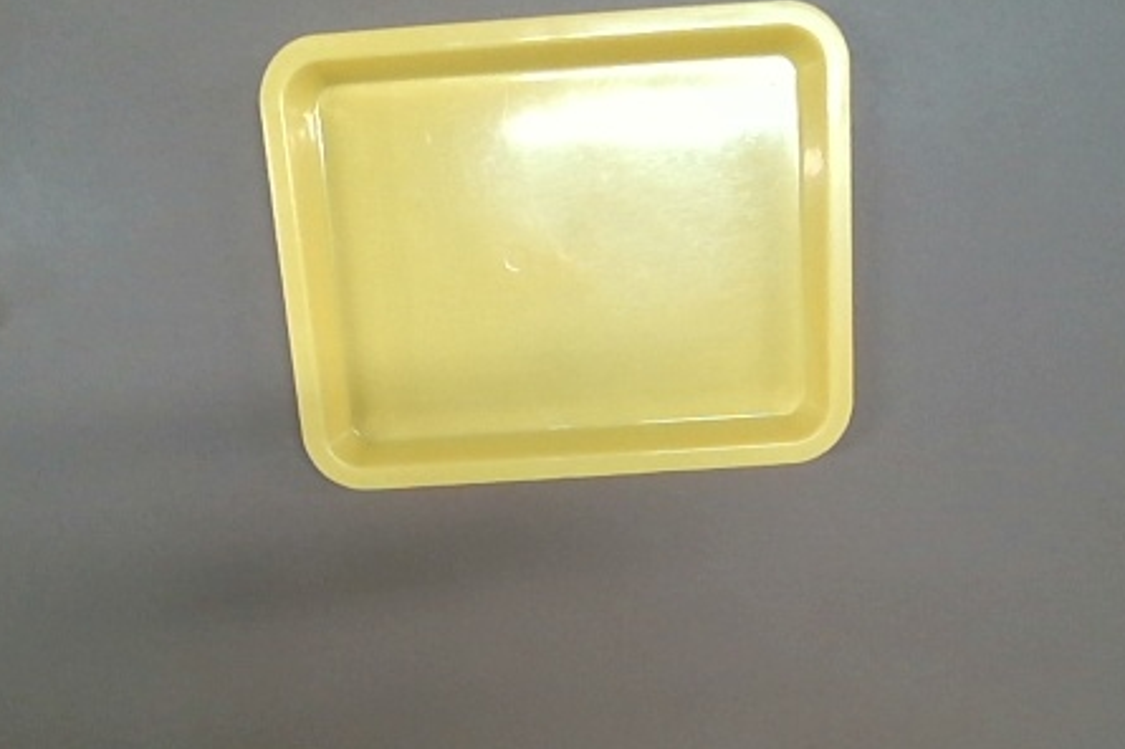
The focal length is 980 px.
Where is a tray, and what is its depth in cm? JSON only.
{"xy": [567, 229], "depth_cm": 58.9}
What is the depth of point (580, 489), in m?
0.62
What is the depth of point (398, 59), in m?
0.55
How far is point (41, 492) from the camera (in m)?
0.63
